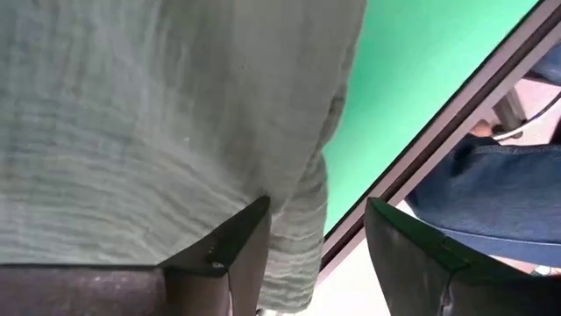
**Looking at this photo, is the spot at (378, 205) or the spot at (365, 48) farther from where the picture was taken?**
The spot at (365, 48).

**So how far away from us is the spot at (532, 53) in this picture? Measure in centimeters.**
12.6 cm.

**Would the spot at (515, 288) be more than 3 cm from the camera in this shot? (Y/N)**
Y.

